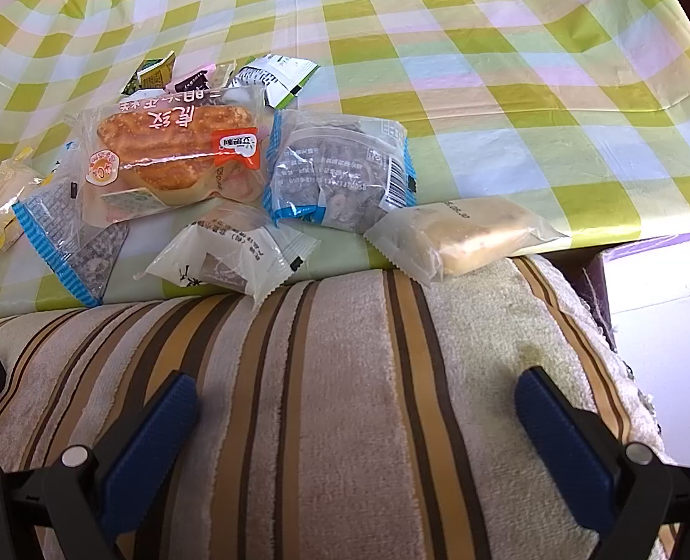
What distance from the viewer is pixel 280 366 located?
0.379 ft

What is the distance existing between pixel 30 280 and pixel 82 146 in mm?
123

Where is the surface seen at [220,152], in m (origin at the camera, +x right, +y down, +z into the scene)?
(-0.061, -0.062, 0.173)

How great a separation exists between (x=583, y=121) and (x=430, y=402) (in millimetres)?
246

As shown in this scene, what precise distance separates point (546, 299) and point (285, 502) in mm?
133

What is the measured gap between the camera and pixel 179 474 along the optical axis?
0.09 m

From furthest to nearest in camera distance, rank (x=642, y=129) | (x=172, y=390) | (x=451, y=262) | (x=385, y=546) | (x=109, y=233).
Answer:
(x=642, y=129) > (x=109, y=233) > (x=451, y=262) > (x=172, y=390) > (x=385, y=546)

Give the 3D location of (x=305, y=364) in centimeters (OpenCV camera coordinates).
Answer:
(-1.2, 2.6, 11.5)

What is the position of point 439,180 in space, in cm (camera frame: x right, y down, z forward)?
(5.3, -5.6, 20.8)

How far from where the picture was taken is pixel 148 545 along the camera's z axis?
0.231 ft

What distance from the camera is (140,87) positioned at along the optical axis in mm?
281

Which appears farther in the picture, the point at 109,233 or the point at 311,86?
the point at 311,86

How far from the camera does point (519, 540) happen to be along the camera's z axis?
2.56 inches

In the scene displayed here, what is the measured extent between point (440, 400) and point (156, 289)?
6.42 inches

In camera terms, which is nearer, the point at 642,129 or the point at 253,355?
the point at 253,355

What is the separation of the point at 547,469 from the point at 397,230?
114 millimetres

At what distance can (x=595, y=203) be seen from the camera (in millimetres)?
189

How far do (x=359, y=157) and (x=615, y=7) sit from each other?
13.30 inches

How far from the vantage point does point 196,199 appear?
201 mm

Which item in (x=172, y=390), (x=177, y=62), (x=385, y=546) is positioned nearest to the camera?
(x=385, y=546)

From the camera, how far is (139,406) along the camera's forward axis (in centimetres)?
10.4

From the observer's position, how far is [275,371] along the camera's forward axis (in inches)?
4.49
